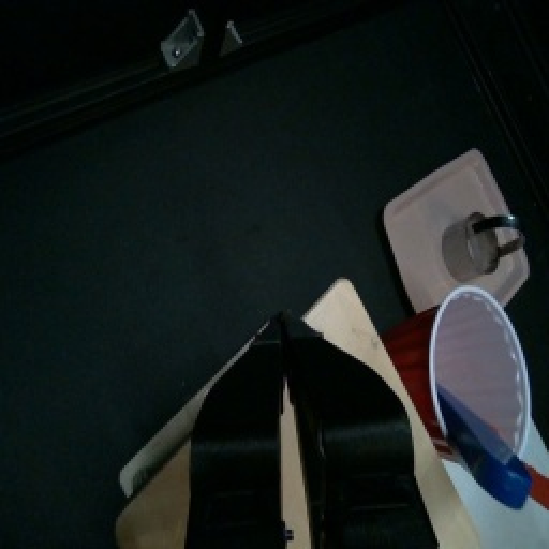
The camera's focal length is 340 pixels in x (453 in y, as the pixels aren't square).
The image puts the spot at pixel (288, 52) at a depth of 32 centimetres.
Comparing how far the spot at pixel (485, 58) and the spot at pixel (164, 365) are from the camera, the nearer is the spot at pixel (164, 365).
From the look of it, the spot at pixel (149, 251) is 24 centimetres from the camera.
